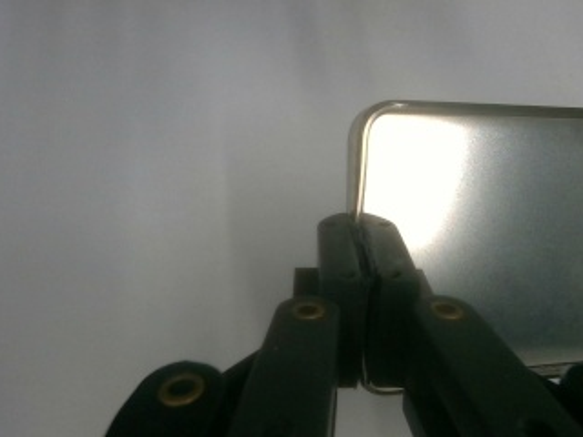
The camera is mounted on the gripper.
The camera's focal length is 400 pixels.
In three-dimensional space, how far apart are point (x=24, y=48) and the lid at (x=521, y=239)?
Just about 219mm.

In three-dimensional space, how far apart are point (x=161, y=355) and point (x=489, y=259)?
Just about 120mm.

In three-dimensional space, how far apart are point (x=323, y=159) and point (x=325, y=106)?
Just about 32mm.

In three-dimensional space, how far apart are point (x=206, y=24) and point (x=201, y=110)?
Just about 55mm.

